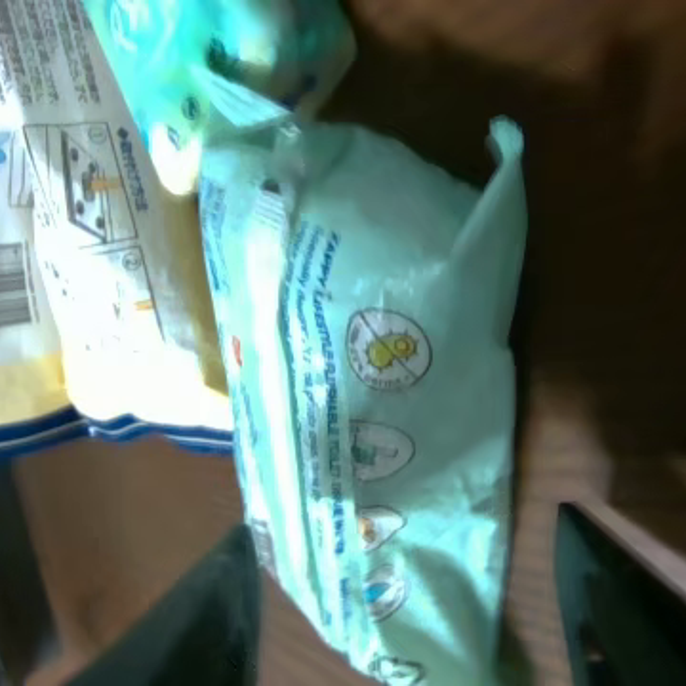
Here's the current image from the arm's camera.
distance from fingertips to the mint-green tissue pack @ (364, 250)	0.049 m
